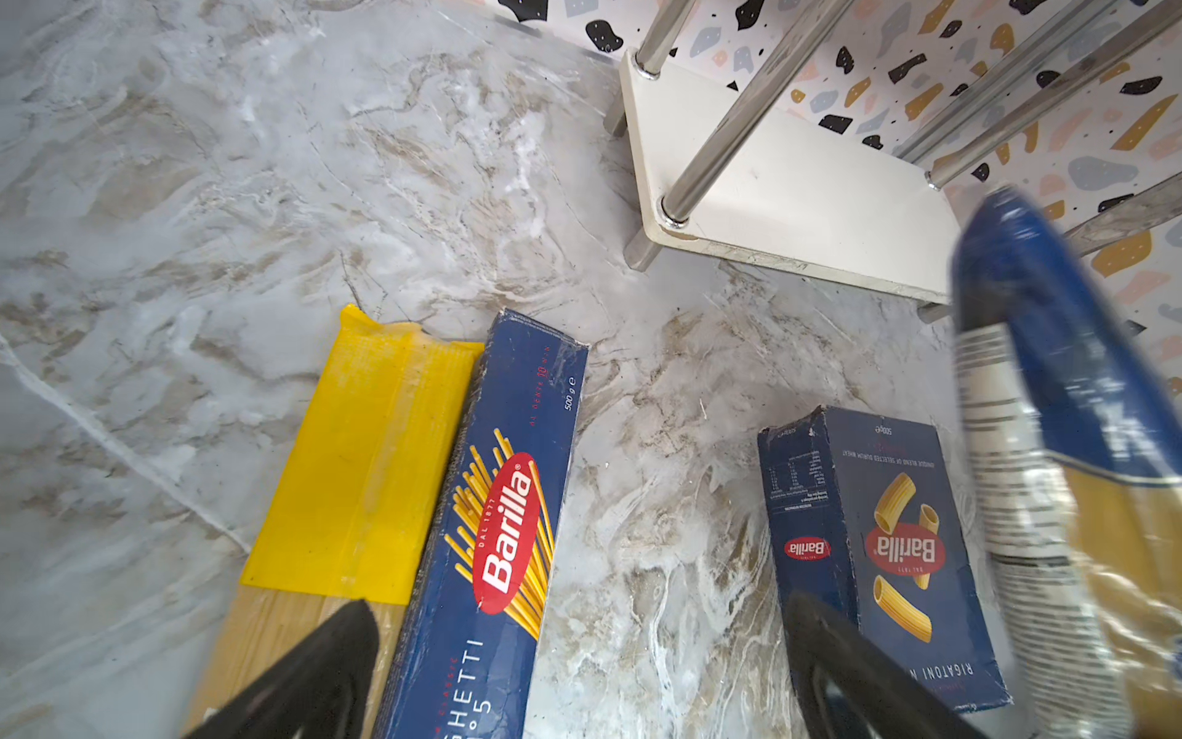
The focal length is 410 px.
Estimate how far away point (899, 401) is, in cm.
48.4
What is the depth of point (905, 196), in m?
0.514
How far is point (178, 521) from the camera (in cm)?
21.3
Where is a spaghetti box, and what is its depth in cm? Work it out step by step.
Pixel: (505, 531)
Endpoints: (433, 521), (553, 555)
Size in pixels = √((553 − 433)² + (555 − 521)²) = 125 px
True size ≈ 7.1 cm
Depth = focal length × true size / size in pixels = 410 × 7.1 / 125 = 23.3 cm
